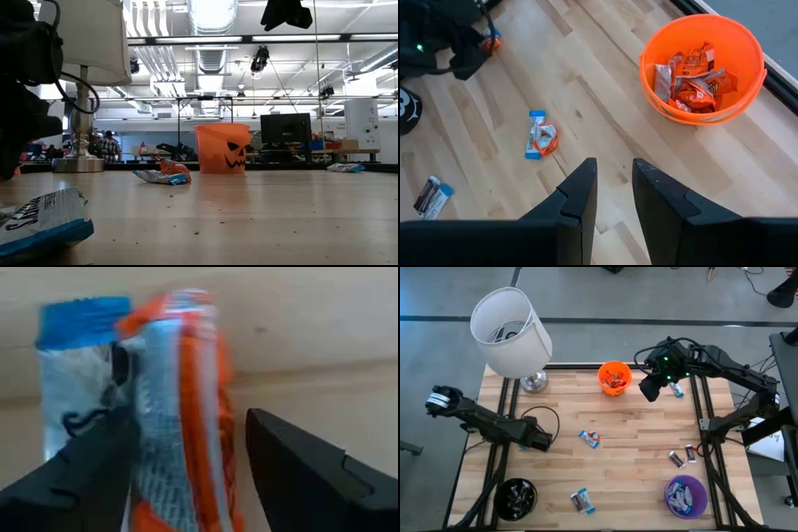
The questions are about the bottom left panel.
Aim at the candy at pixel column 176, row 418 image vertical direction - Up.
